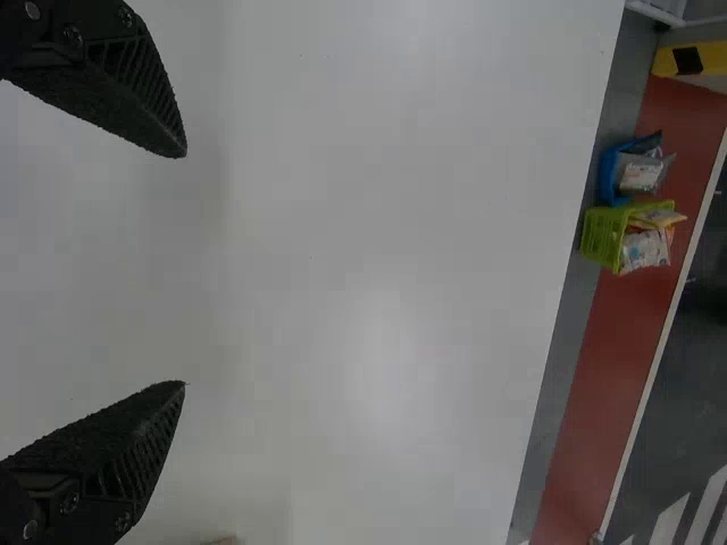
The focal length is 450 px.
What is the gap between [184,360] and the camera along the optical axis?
266mm

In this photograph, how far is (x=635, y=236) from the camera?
66.14 inches

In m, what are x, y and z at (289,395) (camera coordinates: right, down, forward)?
(-0.052, 0.090, 0.313)

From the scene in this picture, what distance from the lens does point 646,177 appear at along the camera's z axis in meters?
1.753

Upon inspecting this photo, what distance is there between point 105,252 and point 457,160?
0.236 metres

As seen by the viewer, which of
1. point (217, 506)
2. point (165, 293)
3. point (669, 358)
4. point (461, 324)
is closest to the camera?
point (165, 293)

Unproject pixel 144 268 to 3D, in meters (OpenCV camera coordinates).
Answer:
(-0.117, 0.000, 0.239)

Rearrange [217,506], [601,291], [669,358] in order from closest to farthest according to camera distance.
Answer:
[217,506] < [601,291] < [669,358]

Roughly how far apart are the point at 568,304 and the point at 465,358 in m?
1.827

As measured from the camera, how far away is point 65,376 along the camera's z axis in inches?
9.23

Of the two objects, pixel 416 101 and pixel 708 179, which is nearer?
pixel 416 101

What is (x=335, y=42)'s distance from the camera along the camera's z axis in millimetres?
255

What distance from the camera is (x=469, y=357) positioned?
0.402 m

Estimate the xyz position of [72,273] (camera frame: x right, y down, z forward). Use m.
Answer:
(-0.145, 0.002, 0.221)

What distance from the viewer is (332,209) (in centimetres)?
28.6

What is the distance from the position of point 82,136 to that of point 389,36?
179 millimetres

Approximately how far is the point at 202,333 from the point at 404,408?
0.626 feet

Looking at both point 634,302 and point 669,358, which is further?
point 669,358

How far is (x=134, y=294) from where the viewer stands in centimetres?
24.0

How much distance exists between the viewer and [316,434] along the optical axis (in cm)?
33.7

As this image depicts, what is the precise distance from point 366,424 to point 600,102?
1.127 ft

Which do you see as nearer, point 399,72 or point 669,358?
point 399,72

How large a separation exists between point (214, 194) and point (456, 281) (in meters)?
0.203
